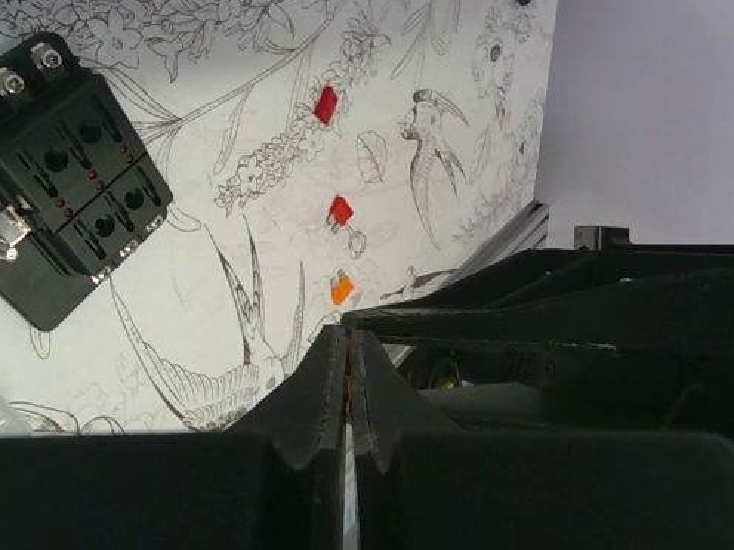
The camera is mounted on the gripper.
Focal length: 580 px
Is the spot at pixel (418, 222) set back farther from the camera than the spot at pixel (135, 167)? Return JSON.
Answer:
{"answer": true}
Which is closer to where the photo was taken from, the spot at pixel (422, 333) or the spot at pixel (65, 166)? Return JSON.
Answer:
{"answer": "spot at pixel (422, 333)"}
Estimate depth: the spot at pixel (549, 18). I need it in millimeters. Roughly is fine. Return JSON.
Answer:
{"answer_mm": 614}
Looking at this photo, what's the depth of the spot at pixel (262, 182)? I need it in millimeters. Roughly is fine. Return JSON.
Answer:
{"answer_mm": 301}
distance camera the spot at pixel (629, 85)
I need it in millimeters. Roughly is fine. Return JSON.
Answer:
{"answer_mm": 651}
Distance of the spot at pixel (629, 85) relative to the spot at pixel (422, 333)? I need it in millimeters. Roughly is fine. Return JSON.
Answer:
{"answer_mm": 619}
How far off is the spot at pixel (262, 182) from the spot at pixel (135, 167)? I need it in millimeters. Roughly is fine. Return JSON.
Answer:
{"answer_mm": 96}
